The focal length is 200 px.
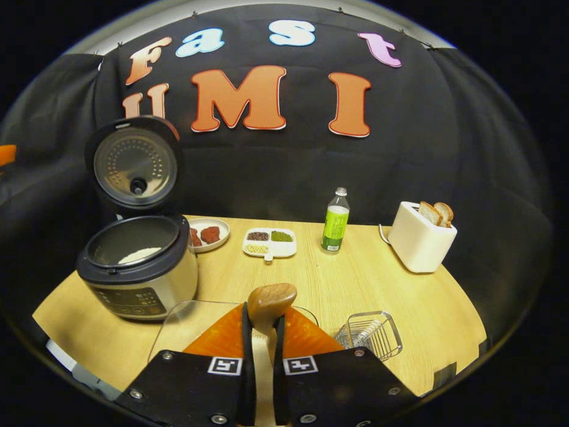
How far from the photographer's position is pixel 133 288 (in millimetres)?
204

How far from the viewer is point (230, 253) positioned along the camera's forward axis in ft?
1.77

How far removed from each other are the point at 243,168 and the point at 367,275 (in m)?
0.62

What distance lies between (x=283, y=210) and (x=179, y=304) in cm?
61.1

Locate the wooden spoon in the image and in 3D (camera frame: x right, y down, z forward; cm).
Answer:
[271, 302], at (-0.6, 5.9, 10.3)

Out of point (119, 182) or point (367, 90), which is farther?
point (367, 90)

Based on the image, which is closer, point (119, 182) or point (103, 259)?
point (103, 259)

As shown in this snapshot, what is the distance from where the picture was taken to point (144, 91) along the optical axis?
1.802 ft

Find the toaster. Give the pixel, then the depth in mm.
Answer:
(421, 242), 415 mm

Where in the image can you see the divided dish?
(269, 242)

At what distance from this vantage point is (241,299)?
366 mm

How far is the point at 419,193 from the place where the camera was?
0.77 metres

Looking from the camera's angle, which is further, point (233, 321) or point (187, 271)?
point (187, 271)

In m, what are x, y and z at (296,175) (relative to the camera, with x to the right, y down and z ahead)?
(0.051, -0.172, 0.759)

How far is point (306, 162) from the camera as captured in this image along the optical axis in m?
0.74

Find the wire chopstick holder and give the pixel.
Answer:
(371, 333)

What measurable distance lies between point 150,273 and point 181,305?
10.9 cm

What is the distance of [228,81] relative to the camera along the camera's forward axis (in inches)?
22.69

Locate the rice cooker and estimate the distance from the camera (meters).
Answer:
(137, 269), 0.219 meters

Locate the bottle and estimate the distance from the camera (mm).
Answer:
[336, 228], 524 mm

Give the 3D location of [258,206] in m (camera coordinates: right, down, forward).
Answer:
(-0.107, -0.035, 0.815)

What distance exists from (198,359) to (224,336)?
0.03 m

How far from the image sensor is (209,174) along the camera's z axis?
0.75 metres
